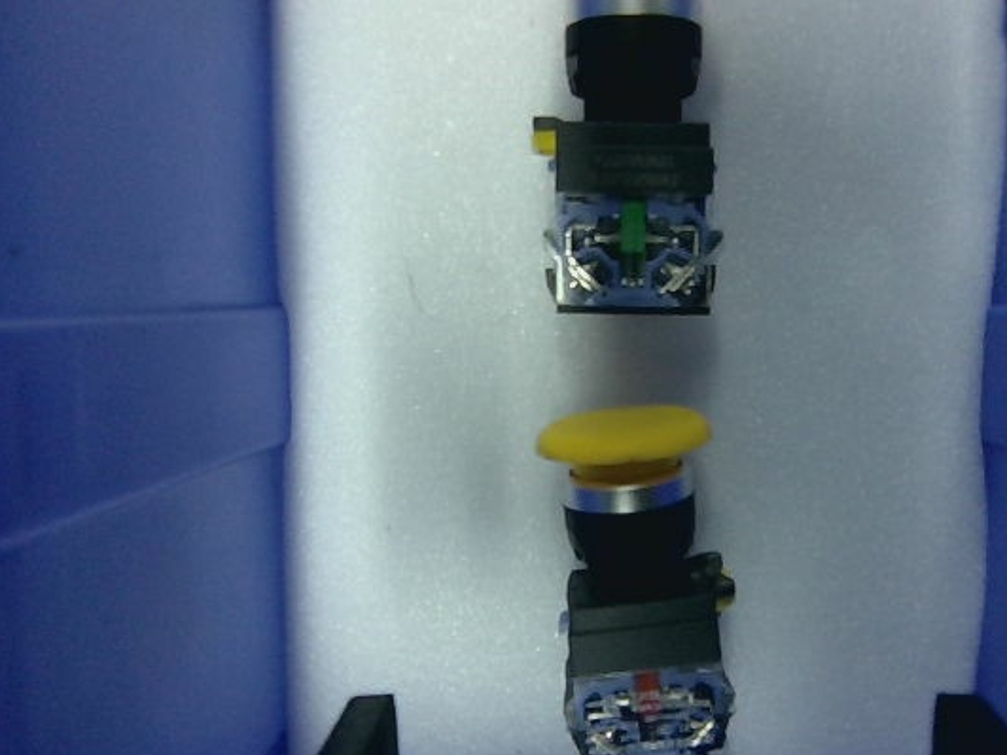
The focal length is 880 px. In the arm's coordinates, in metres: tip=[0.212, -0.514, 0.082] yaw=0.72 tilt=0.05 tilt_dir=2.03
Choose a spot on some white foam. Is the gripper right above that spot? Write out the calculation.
White foam: at (850, 99)
Going straight down, the gripper lands at: (662, 655)
Offset right in the picture ≈ 0.048 m
Offset up in the picture ≈ 0.123 m
Picture right, in the arm's axes = (cos(yaw), sin(yaw)) = (cos(0.72), sin(0.72)) = (0.752, 0.659)
Picture up, in the arm's axes = (-sin(yaw), cos(yaw)) = (-0.659, 0.752)
Move = offset right × picture right + offset up × picture up = 0.048 × (0.752, 0.659) + 0.123 × (-0.659, 0.752) = (-0.045, 0.124) m
Target = tip + move = (0.212, -0.514) + (-0.045, 0.124) = (0.167, -0.390) m
Length of the move = √((-0.045)² + 0.124²) = 0.132 m
Lined up (within 0.02 m)? 0.132 ≥ 0.02, so no
